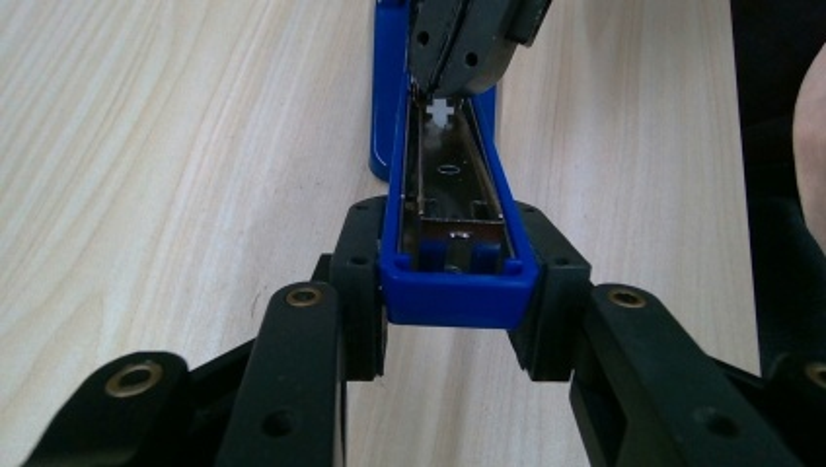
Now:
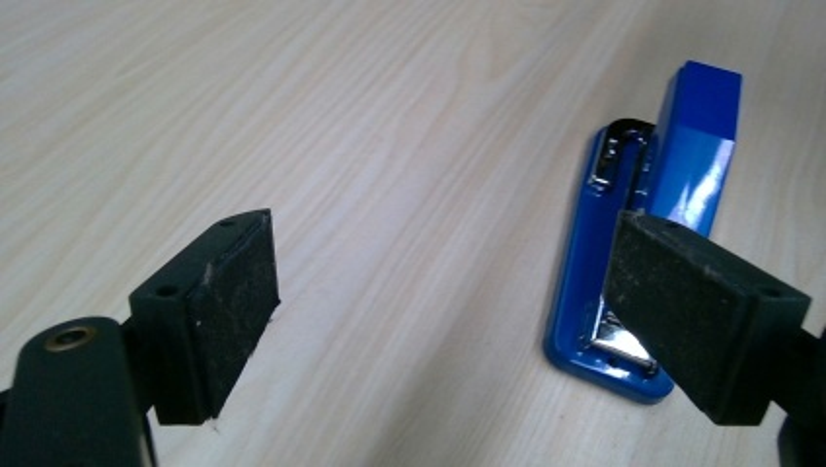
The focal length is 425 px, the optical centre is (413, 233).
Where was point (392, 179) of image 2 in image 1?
[181, 61]
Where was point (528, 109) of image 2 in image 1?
out of view
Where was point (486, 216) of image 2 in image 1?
[289, 67]
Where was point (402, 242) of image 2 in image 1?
[208, 118]
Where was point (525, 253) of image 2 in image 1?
[336, 89]
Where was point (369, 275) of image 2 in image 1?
[181, 160]
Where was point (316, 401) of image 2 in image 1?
[159, 292]
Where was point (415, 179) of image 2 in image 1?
[206, 54]
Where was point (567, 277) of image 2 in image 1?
[376, 93]
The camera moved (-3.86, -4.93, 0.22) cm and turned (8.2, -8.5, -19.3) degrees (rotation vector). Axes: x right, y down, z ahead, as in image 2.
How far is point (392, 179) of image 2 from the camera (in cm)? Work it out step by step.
Same point in image 1: (181, 61)
Lens distortion: small
With the camera's turn undone = (181, 61) rotated by (-8.2, 8.5, 19.3) degrees = (317, 86)
Parallax in y = 86 - 179 = -93 px
Pixels from centre = 86 - 233 = -147 px
Depth = (focal length * move down - pixels from centre * move ahead) / parallax = (425 * (-4.93) - (-147) * 0.22) / (-93) = (-2095.25 - (-32.34)) / (-93) = -2062.91 / (-93) = 22.2 cm
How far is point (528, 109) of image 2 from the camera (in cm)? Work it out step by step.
Same point in image 1: out of view, so can't triangulate
Depth by eye ~ 23.7 cm
